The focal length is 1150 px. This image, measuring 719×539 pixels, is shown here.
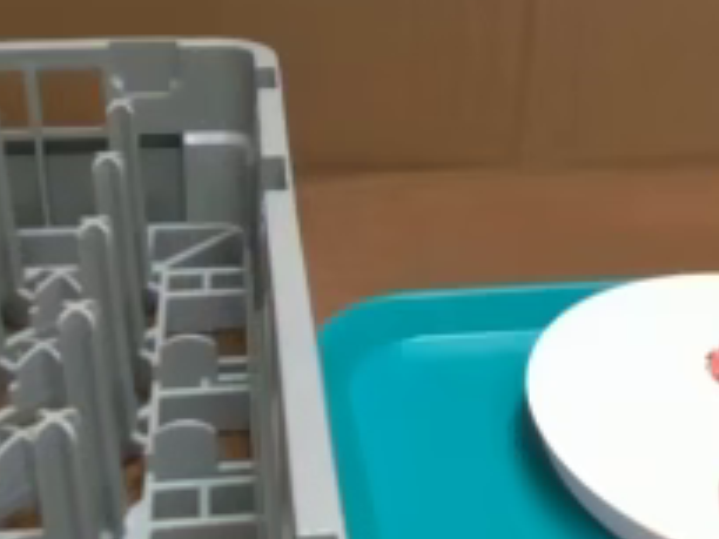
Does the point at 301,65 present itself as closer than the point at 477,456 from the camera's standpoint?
No

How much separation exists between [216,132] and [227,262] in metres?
0.056

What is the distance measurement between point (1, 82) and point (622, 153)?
33.1 cm

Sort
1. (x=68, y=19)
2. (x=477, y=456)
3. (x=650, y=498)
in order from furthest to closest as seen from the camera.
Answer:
1. (x=68, y=19)
2. (x=477, y=456)
3. (x=650, y=498)

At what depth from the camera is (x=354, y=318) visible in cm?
44.8

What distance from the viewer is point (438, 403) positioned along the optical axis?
42.4 cm

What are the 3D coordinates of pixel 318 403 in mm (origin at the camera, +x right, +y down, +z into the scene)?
(-9, 29, 248)

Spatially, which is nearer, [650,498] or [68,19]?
[650,498]

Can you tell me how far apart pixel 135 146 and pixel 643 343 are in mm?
209

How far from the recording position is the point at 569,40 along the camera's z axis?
0.601 m

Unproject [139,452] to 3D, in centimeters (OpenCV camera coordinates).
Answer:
(-7.3, 6.1, 38.2)

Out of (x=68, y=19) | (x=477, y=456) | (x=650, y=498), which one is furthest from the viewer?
(x=68, y=19)

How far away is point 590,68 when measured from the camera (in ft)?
2.003

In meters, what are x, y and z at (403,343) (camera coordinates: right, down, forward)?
(0.018, 0.030, 0.457)

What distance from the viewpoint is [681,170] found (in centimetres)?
63.2

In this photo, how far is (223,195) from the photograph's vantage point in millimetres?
495

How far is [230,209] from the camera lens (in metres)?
0.496

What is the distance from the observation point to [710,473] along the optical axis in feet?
1.221

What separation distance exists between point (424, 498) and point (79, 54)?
0.782 feet

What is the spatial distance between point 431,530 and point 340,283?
0.553ft

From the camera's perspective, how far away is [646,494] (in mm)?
358

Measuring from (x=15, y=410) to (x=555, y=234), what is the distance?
275 millimetres
